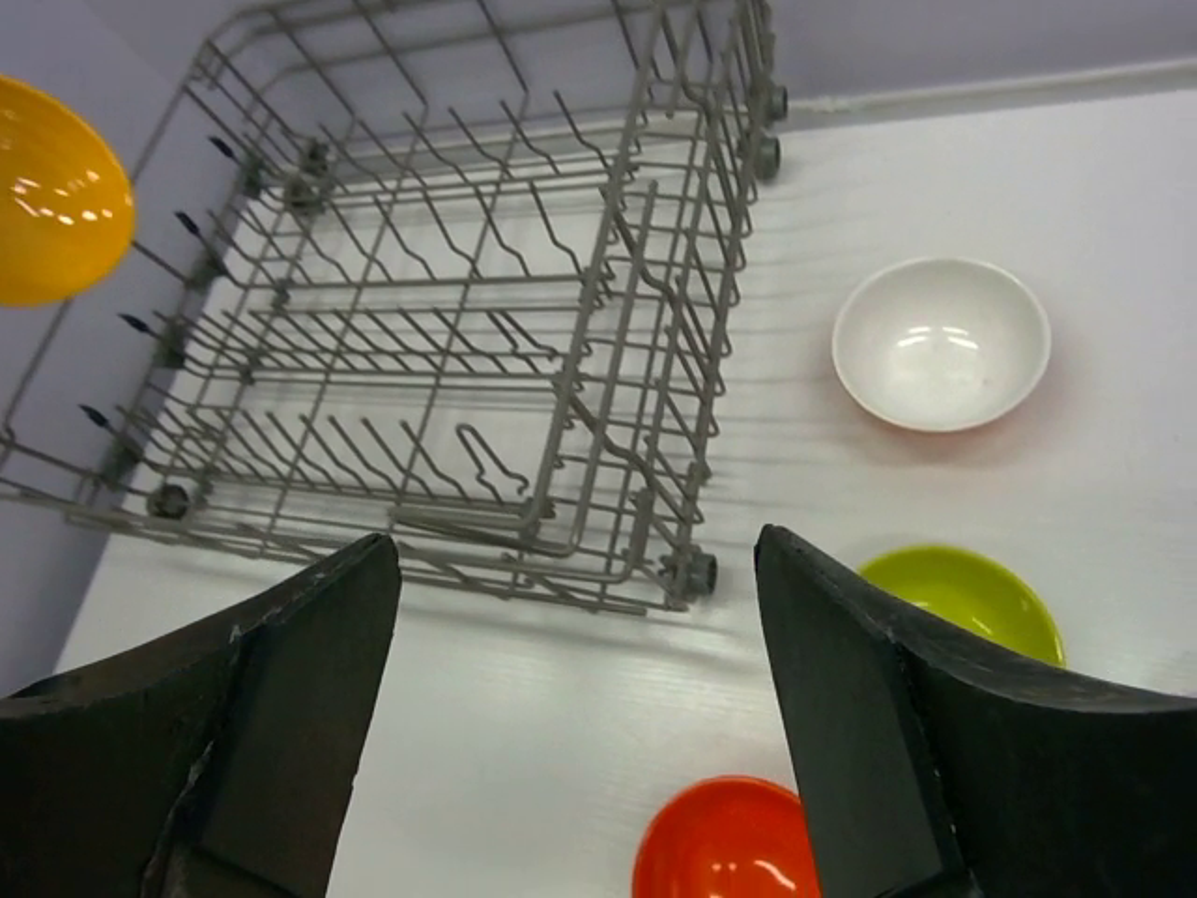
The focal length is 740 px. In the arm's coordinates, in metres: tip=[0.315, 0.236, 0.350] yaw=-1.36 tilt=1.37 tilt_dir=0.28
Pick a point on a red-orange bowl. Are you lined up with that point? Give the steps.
Red-orange bowl: pixel (730, 837)
Where the gripper would land if lowered vertically: (790, 732)
Offset right in the picture ≈ -0.035 m
Offset up in the picture ≈ -0.053 m
Picture right, in the arm's axes = (cos(yaw), sin(yaw)) = (cos(-1.36), sin(-1.36)) = (0.209, -0.978)
Picture up, in the arm's axes = (-sin(yaw), cos(yaw)) = (0.978, 0.209)
Move = offset right × picture right + offset up × picture up = -0.035 × (0.209, -0.978) + (-0.053) × (0.978, 0.209) = (-0.059, 0.023) m
Goal = tip + move = (0.315, 0.236) + (-0.059, 0.023) = (0.256, 0.259) m
Length of the move = √((-0.059)² + 0.023²) = 0.063 m
Lined up (within 0.02 m)? 0.063 ≥ 0.02, so no
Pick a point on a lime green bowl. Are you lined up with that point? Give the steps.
Lime green bowl: pixel (949, 580)
Where the gripper would land if lowered vertically: (790, 732)
Offset right in the picture ≈ 0.098 m
Offset up in the picture ≈ 0.070 m
Picture right, in the arm's axes = (cos(yaw), sin(yaw)) = (cos(-1.36), sin(-1.36)) = (0.209, -0.978)
Picture up, in the arm's axes = (-sin(yaw), cos(yaw)) = (0.978, 0.209)
Move = offset right × picture right + offset up × picture up = 0.098 × (0.209, -0.978) + 0.070 × (0.978, 0.209) = (0.089, -0.081) m
Goal = tip + move = (0.315, 0.236) + (0.089, -0.081) = (0.404, 0.155) m
Length of the move = √(0.089² + (-0.081)²) = 0.120 m
Lined up (within 0.02 m)? 0.120 ≥ 0.02, so no
